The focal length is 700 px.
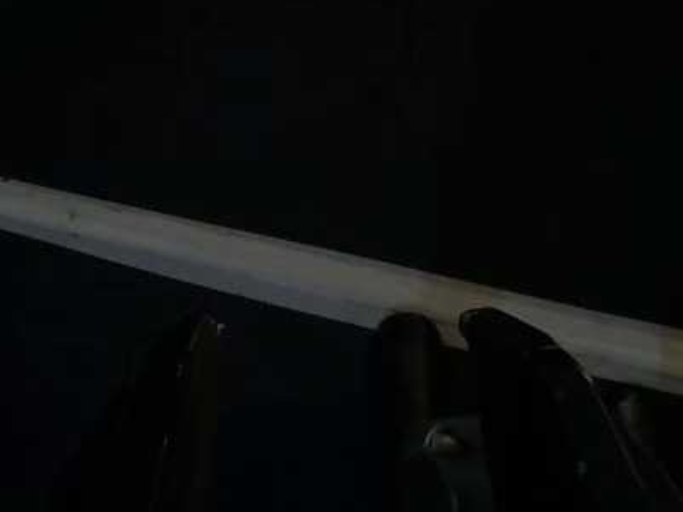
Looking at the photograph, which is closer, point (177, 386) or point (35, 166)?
point (177, 386)

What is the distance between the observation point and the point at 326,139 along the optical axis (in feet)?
2.26

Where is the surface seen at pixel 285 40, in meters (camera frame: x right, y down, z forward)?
(-0.057, -0.218, 0.693)

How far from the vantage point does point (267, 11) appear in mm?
694

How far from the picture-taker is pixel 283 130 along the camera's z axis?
0.69 m

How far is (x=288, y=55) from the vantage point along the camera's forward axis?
692 mm

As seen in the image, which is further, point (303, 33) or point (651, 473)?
point (303, 33)

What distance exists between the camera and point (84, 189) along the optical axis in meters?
0.67

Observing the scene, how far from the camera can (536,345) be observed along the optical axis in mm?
95

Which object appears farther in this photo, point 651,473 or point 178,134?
point 178,134

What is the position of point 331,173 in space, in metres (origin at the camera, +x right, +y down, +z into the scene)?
(-0.011, -0.082, 0.688)

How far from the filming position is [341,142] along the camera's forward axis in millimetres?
691

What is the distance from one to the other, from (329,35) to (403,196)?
17.9cm

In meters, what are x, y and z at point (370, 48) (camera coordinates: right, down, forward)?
(0.029, -0.210, 0.702)

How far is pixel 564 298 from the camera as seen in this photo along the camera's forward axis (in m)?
0.71

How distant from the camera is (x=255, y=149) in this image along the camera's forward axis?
682 mm

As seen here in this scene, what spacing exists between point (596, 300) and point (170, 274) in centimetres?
42.4

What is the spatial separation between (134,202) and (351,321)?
24.4cm

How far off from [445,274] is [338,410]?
16.9cm

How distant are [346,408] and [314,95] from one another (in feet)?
1.01

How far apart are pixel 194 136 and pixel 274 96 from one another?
90 mm
